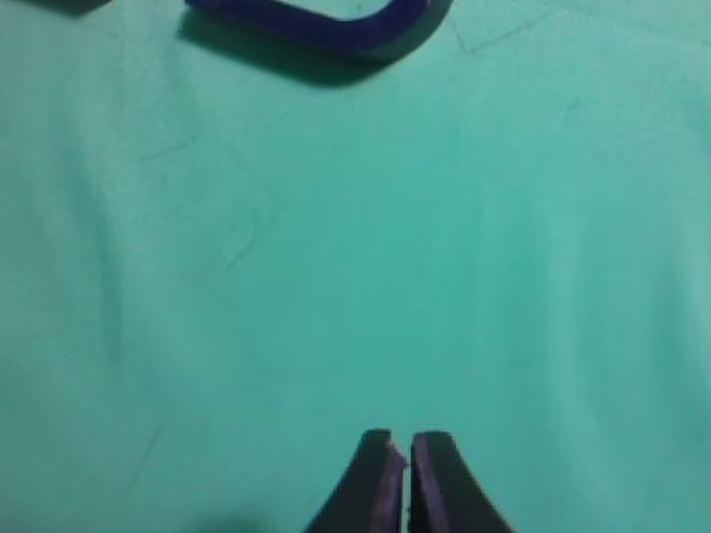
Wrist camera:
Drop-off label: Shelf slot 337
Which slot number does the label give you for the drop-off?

The label gives shelf slot 337.

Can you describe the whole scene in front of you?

I'm looking down at a teal, slightly wrinkled surface that is mostly empty. A dark blue, curved object is partly in view at the top edge, and my dark gripper fingers show at the bottom.

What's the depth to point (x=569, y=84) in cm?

The camera depth at point (x=569, y=84) is 25.2 cm.

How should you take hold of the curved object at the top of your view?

Grip across its narrow bar.

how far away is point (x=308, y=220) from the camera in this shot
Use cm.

Measured from the camera, point (x=308, y=220) is 27.8 cm away.

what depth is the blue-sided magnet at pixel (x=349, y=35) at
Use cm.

The blue-sided magnet at pixel (x=349, y=35) is at a depth of 25.4 cm.

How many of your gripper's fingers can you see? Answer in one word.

Two

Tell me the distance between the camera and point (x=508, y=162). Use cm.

The estimated depth of point (x=508, y=162) from the camera is 25.9 cm.

